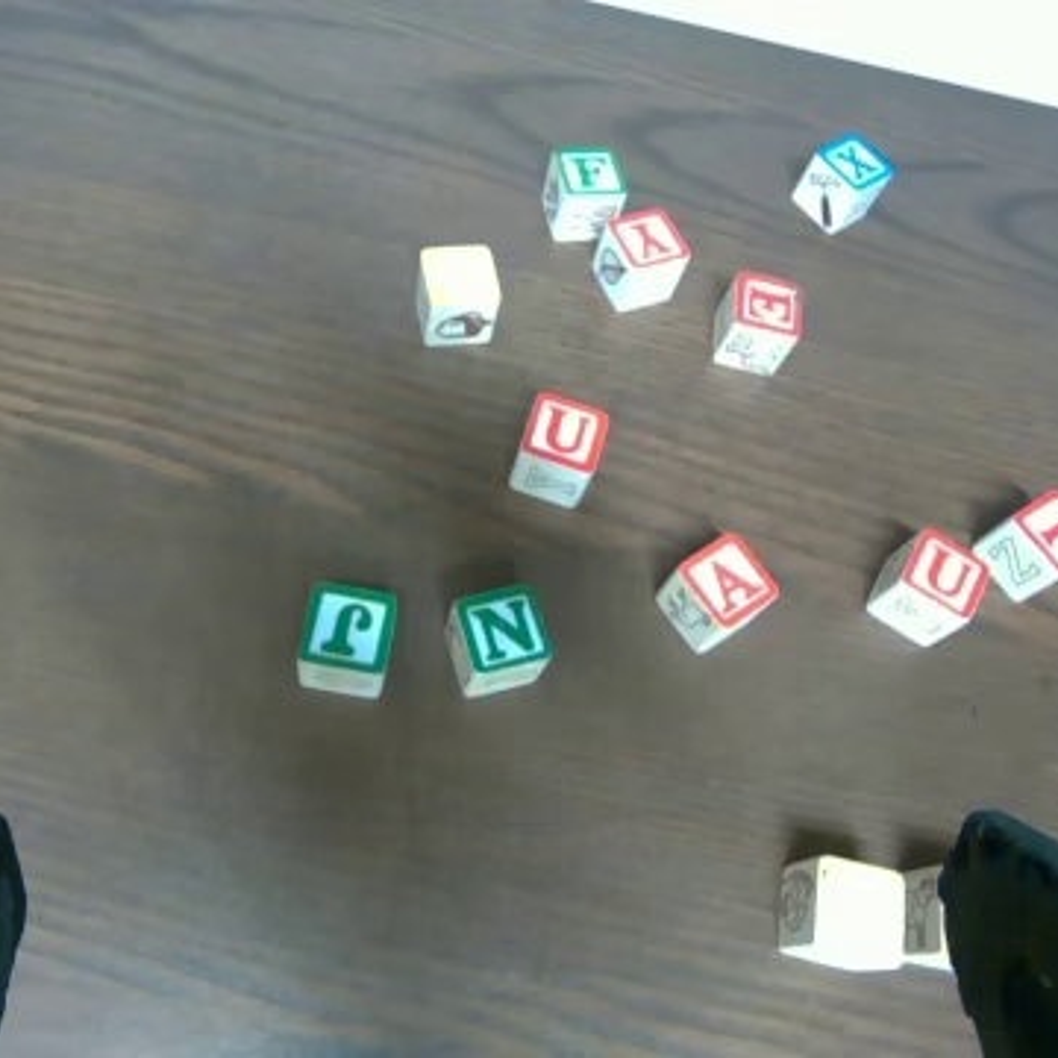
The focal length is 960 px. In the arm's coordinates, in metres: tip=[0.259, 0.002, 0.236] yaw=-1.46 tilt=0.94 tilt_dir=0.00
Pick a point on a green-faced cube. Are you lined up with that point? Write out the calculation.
Green-faced cube: at (345, 645)
Where the gripper would land if it went straight down: (357, 973)
Offset right in the picture: about -0.012 m
Offset up in the picture: about 0.102 m
Picture right, in the arm's axes = (cos(yaw), sin(yaw)) = (cos(-1.46), sin(-1.46)) = (0.111, -0.994)
Picture up, in the arm's axes = (-sin(yaw), cos(yaw)) = (0.994, 0.111)
Move = offset right * picture right + offset up * picture up = -0.012 * (0.111, -0.994) + 0.102 * (0.994, 0.111) = (0.100, 0.023) m
Goal = tip + move = (0.259, 0.002) + (0.100, 0.023) = (0.359, 0.025) m
Length of the move = sqrt(0.100^2 + 0.023^2) = 0.103 m
Lined up (within 0.02 m)? 0.103 >= 0.02, so no
